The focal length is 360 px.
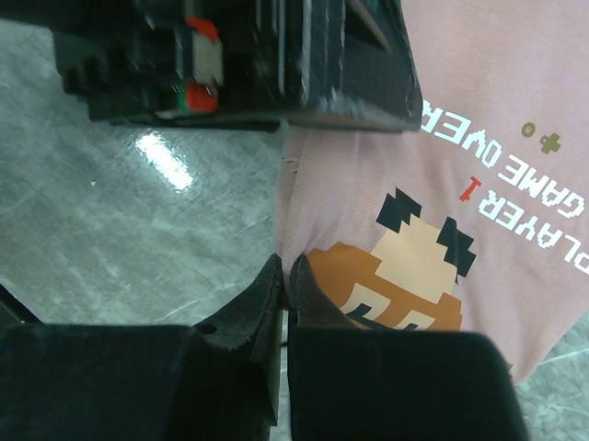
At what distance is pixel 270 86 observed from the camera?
70 millimetres

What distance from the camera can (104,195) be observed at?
20.0 cm

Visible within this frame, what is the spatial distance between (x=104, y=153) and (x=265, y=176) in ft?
0.290

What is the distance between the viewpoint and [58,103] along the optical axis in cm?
18.9

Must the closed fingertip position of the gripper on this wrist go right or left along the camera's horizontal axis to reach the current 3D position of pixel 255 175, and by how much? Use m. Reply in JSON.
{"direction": "left", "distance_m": 0.021}

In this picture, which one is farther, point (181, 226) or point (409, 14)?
point (181, 226)

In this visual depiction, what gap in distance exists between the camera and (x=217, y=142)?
19.9cm

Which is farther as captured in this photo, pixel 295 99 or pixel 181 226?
pixel 181 226

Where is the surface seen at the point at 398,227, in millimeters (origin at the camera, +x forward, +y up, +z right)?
(189, -5, 51)

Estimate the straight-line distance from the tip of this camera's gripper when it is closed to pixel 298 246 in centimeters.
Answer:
1.0

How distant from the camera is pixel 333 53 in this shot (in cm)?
7.1

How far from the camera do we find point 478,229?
7.73 inches

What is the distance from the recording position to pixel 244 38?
73 mm

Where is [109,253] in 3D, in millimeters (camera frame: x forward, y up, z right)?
(206, -20, -111)

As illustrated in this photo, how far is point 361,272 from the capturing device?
7.22 inches

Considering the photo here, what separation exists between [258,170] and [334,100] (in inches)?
5.26

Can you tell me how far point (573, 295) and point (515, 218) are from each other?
6.4 cm

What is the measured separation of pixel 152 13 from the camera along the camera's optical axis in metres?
0.071

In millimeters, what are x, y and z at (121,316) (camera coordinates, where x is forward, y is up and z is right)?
(214, -59, -107)

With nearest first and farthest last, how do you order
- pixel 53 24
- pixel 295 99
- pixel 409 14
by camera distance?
1. pixel 295 99
2. pixel 53 24
3. pixel 409 14

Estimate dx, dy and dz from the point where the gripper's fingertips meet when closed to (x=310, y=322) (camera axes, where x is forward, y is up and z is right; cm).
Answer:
(-6.9, -0.4, 0.7)

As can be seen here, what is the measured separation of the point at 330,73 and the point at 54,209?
0.636ft

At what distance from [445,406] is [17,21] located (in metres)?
0.116

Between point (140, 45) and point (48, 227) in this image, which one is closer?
point (140, 45)

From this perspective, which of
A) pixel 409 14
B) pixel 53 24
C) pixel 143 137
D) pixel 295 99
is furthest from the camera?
pixel 143 137

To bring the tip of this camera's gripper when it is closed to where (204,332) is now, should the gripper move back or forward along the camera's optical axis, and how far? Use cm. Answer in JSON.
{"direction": "back", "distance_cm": 7.7}

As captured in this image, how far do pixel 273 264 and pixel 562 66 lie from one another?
0.175 m
